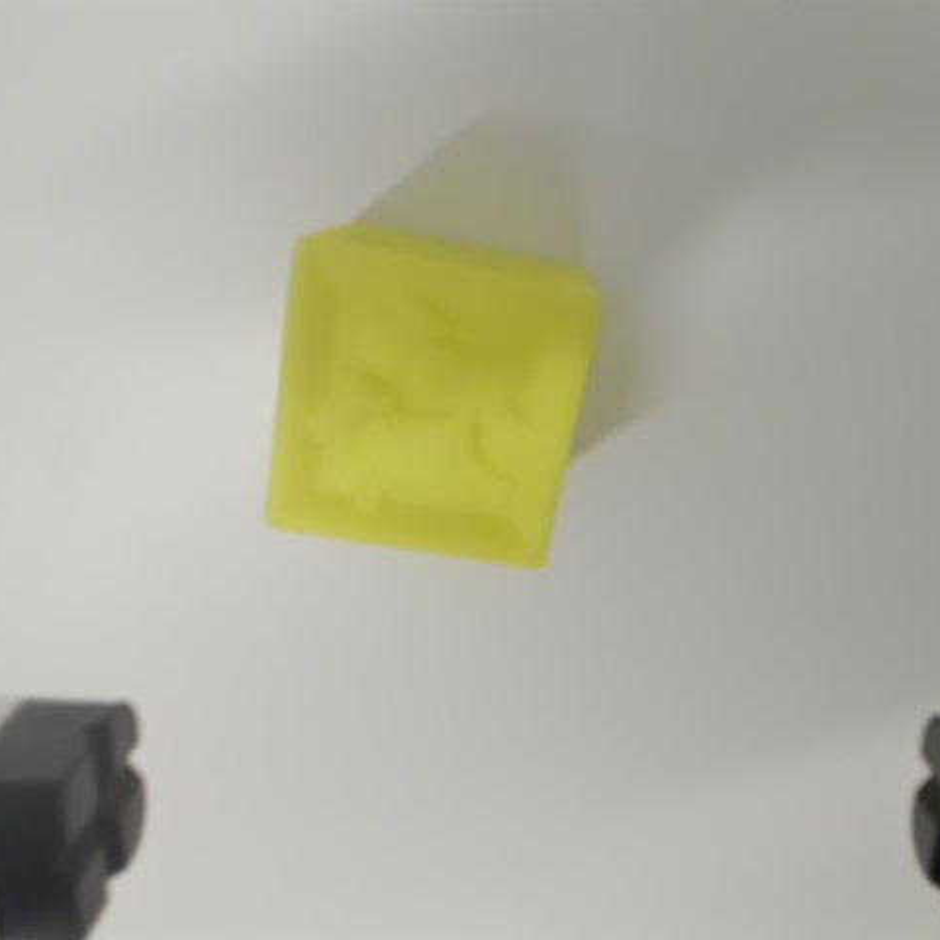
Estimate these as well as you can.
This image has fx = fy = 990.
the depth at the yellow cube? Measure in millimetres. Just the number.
177
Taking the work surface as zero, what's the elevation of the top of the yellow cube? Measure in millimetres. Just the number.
52
